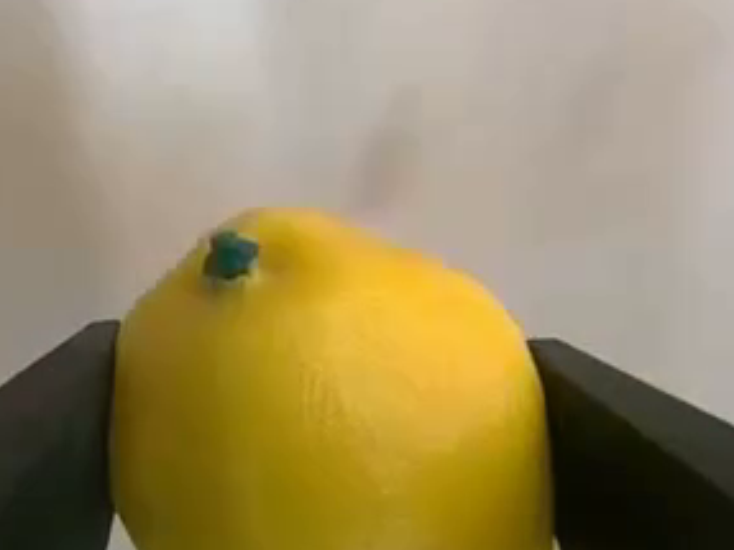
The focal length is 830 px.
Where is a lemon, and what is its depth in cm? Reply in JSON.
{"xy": [336, 497], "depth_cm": 7.9}
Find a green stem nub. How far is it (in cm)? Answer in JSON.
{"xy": [234, 251], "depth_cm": 9.0}
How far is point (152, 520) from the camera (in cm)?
8.8
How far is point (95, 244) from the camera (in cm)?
18.6
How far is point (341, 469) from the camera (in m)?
0.08
